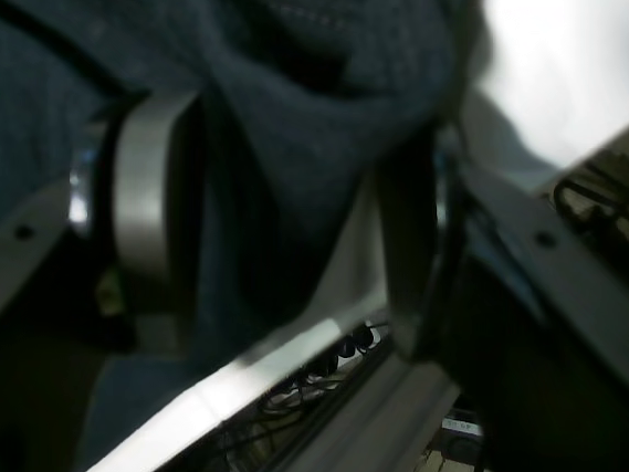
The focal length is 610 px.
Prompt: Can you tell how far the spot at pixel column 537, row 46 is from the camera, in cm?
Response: 12.4 cm

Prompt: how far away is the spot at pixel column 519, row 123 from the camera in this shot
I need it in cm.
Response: 12.9 cm

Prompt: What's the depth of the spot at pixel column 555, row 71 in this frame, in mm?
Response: 124 mm

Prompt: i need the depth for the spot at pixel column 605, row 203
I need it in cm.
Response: 78.8 cm

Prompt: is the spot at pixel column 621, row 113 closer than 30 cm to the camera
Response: Yes

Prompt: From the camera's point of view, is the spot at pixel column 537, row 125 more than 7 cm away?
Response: Yes

